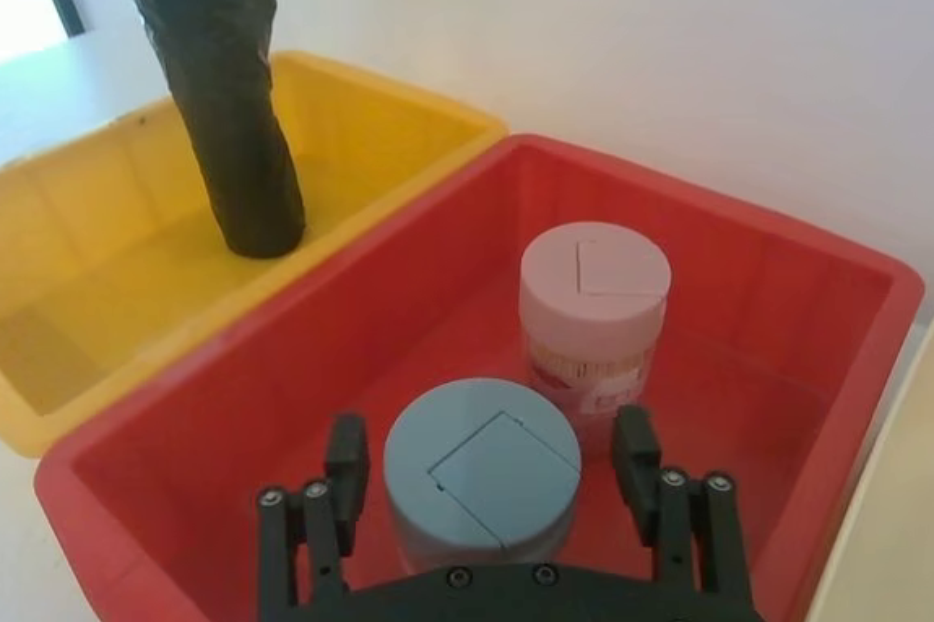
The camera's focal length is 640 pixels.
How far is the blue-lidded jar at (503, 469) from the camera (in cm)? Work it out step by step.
Real span ~ 4.8 cm
Edges: (384, 473), (580, 467)
Span in pixels = sqrt((580 - 384)**2 + (473 - 467)**2) = 196 px
Depth = focal length * real span / span in pixels = 640 * 4.8 / 196 = 15.7 cm
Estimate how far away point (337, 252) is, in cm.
25.0
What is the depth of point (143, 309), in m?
0.33
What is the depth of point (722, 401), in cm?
26.8
